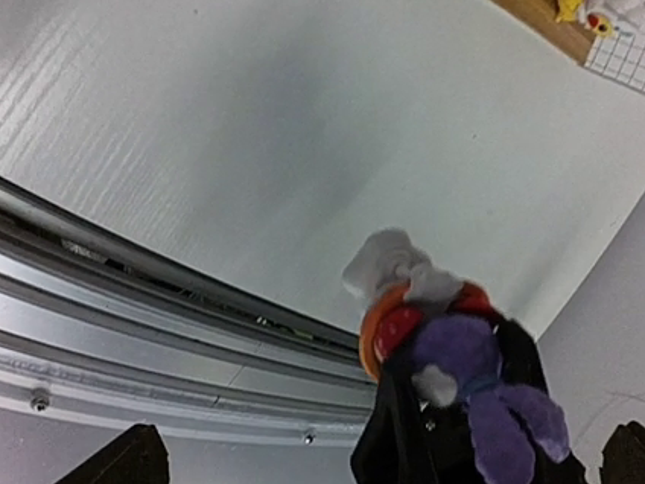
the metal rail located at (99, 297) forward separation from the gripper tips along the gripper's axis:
5 in
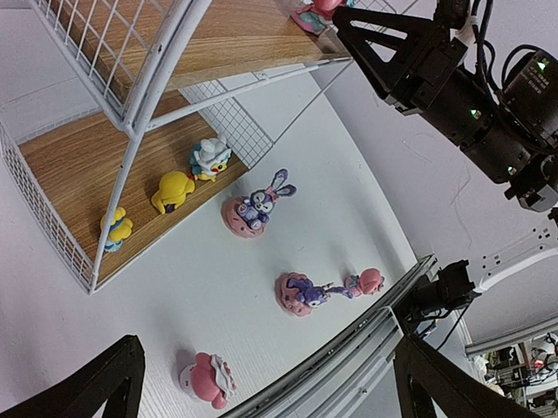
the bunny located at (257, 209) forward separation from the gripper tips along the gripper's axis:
12 in
